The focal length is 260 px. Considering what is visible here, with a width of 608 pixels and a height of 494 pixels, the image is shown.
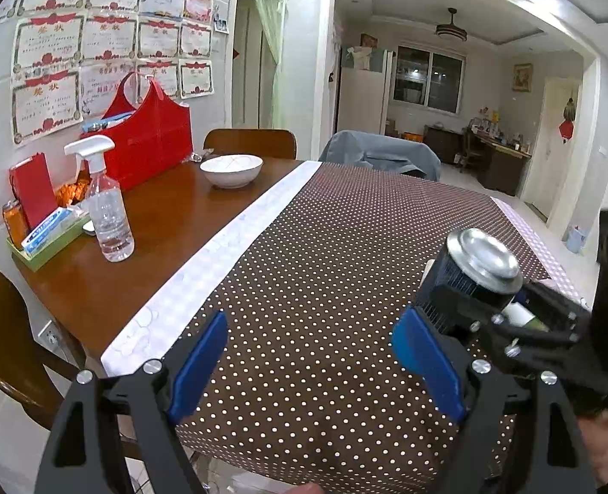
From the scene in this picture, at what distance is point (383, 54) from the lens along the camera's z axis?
2.852 metres

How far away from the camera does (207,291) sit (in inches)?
13.19

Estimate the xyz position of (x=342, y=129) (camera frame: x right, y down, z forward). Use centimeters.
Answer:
(57.1, -177.5, 365.2)

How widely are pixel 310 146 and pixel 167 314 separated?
2.370 metres

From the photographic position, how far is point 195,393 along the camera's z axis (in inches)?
3.00

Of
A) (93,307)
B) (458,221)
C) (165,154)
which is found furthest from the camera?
(165,154)

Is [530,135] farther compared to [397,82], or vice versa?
[397,82]

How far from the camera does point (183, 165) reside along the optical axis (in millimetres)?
837

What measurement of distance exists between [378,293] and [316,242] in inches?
5.91

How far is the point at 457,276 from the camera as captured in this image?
0.140m

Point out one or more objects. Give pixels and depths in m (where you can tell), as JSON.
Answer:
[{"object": "white bowl", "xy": [232, 169]}, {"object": "red bag", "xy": [150, 145], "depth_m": 0.697}, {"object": "green tray", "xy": [43, 243]}, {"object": "tablecloth", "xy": [313, 256], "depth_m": 0.413}, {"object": "spray bottle", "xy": [108, 209], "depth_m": 0.344}]

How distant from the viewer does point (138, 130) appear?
624 millimetres

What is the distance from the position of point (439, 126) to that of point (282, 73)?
348.8cm

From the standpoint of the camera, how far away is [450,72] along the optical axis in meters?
3.542

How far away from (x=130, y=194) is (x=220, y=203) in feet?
1.038

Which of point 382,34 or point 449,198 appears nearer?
point 449,198

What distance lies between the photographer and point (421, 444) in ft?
0.555

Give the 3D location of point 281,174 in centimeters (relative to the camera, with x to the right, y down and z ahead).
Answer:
(-6.5, -21.2, 74.5)
